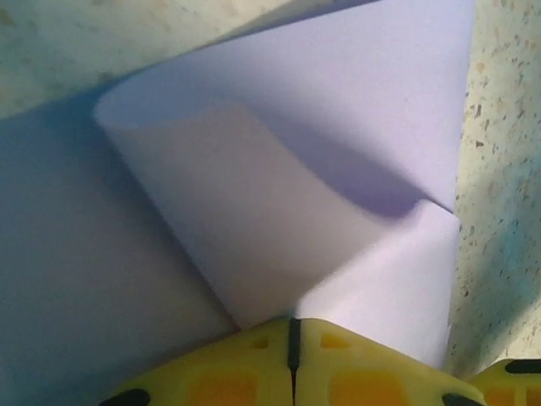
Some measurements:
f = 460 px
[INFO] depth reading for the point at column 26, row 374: 64 mm
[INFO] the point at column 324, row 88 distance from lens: 75 mm
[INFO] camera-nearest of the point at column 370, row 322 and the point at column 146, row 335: the point at column 146, row 335
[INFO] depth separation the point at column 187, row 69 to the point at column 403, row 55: 22 mm
